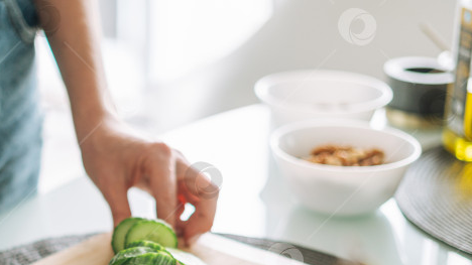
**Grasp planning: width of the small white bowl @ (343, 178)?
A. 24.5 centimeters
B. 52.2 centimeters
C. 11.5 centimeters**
C

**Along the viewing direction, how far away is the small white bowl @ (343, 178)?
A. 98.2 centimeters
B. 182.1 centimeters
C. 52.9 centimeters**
A

